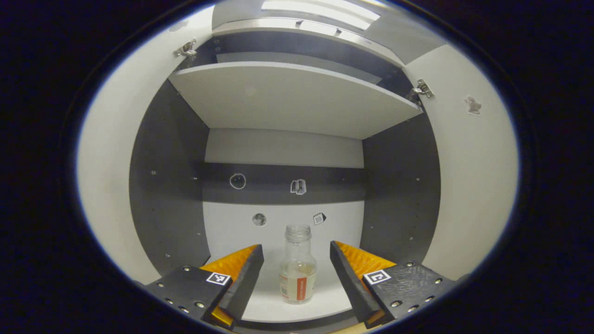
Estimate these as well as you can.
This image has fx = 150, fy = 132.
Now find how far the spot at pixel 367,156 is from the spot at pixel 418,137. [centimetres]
I'd say 21.3cm.

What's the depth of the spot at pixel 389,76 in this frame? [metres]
I'd estimate 0.288m.

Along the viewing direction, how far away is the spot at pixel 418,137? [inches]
9.9in.

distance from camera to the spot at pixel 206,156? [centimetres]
Maybe 36.8cm.

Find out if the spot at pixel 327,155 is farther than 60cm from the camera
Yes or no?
no

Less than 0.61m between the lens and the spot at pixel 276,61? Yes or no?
yes

